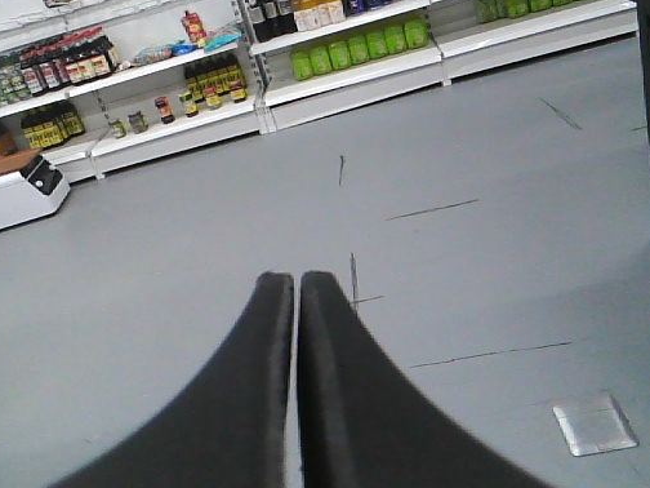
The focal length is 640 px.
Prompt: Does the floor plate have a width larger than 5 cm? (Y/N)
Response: Y.

